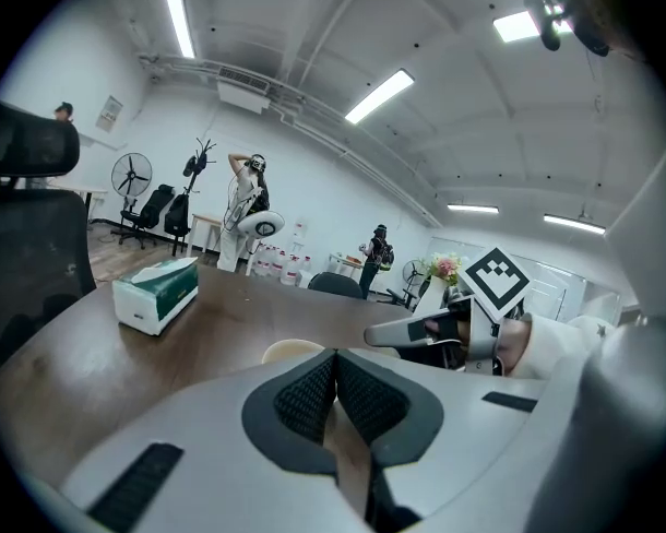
Find the depth of the bowl at (293, 348). 0.8 ft.
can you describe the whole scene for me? a gripper with dark textured jaws reaches over a brown table in a white-walled room with bright ceiling lights. there's a green and white tissue box on the table, and another gripper-like device with a black and white marker is held by a hand on the right. in the background a few people stand around near chairs, a fan, a coat rack and some bottles on the floor.
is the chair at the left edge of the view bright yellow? no, it's black
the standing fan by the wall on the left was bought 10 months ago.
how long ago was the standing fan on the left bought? 10 months ago
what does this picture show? it's a wide-angle view from a gripper over a brown table in a white workspace, with people and office furniture in the background.
Point (322, 203) further away than point (265, 255)? Yep.
